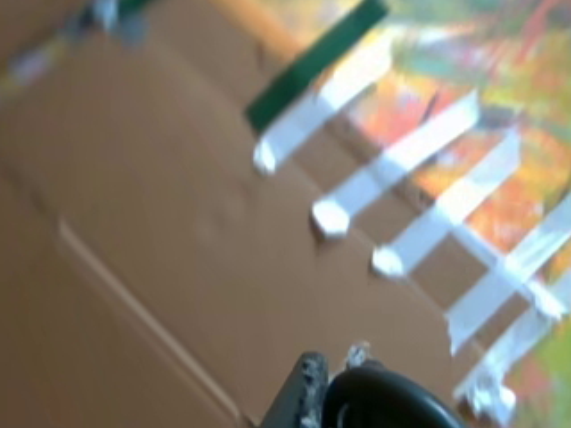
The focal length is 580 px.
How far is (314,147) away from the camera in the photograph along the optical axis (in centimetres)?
88.8

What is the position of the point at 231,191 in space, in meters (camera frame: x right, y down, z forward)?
(-0.079, -0.034, 0.881)

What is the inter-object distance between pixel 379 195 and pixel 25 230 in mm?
517

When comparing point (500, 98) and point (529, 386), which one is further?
point (500, 98)

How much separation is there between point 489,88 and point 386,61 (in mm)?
173

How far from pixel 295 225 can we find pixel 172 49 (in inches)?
13.46

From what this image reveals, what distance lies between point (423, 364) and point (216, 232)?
1.167 feet

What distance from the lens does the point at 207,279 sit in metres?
0.861

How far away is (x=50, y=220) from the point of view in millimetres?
885

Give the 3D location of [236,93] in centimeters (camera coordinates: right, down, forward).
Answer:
(-7.4, -18.8, 90.7)

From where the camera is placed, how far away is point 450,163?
87.7 centimetres

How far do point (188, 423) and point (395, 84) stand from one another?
58.4 cm

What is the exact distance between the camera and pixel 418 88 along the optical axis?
0.900 m

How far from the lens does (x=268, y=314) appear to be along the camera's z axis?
2.788 feet

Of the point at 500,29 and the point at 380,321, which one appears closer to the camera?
the point at 380,321

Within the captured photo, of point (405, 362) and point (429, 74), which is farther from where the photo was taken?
point (429, 74)

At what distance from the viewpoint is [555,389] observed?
816mm

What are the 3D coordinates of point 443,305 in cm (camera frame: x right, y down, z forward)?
(23.3, 13.5, 84.1)

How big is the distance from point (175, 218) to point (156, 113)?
0.167 meters

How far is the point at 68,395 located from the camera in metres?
0.845

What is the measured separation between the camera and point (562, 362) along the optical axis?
2.695 feet
